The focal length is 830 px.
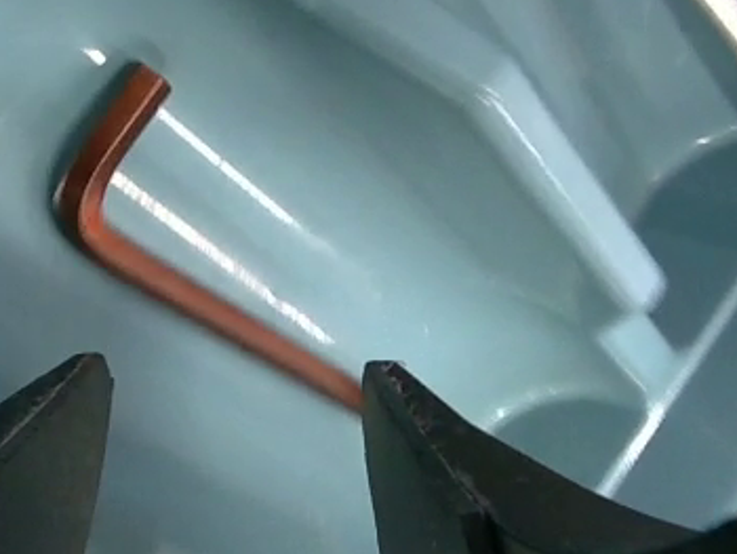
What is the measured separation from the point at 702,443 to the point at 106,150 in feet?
0.707

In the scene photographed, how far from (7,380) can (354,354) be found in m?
0.108

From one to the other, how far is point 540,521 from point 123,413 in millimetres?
162

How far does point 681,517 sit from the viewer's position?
0.279 meters

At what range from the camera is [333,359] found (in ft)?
0.845

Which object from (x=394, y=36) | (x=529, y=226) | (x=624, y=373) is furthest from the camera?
(x=624, y=373)

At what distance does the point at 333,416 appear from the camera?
267mm

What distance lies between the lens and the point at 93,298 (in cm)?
20.2

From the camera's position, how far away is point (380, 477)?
0.140 m

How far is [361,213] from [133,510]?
4.19 inches

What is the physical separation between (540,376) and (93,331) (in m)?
0.167

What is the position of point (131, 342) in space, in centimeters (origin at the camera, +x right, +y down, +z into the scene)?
(-6.3, 1.7, 21.2)

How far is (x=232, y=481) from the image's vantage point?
248mm

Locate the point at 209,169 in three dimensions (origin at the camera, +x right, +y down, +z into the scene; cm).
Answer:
(-4.1, -2.8, 20.8)

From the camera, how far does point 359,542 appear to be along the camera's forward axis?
29.1 cm

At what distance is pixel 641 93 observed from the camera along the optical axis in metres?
0.308

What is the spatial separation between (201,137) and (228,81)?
0.053 feet

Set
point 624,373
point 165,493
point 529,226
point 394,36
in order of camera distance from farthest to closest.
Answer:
point 624,373, point 165,493, point 529,226, point 394,36

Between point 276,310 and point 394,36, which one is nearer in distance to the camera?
point 394,36

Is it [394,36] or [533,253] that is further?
[533,253]

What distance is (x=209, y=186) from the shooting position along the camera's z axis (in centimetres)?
21.0

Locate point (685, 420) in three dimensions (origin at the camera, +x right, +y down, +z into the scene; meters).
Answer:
(0.106, 0.049, 0.292)

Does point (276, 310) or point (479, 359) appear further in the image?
point (479, 359)
